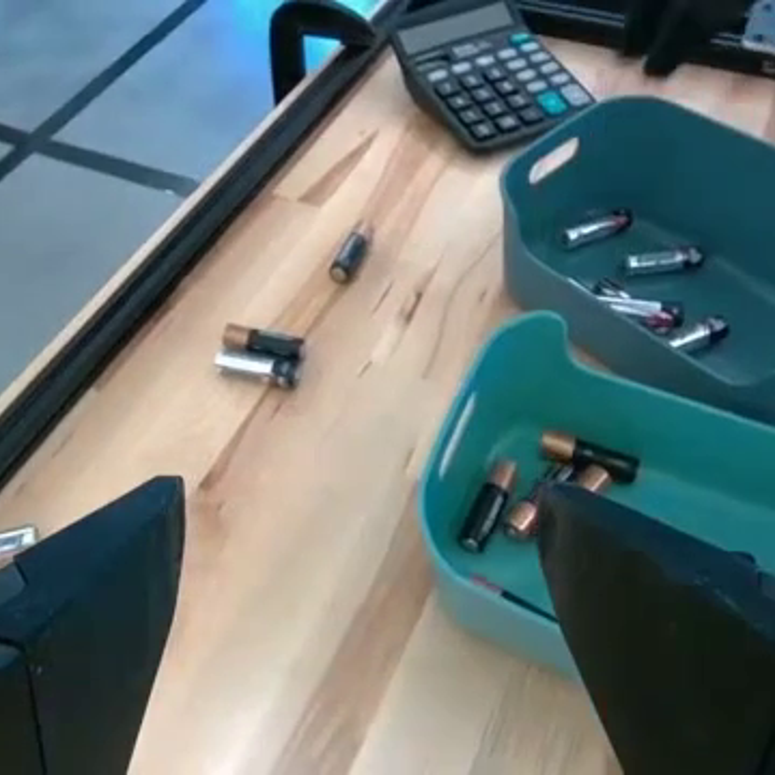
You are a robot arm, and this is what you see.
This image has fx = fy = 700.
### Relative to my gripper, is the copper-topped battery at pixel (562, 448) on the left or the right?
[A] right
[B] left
A

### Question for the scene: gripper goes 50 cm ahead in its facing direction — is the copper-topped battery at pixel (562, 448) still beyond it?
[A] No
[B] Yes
A

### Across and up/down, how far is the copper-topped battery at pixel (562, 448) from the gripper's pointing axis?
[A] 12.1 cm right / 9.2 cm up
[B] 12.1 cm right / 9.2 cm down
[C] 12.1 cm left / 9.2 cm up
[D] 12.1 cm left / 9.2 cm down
B

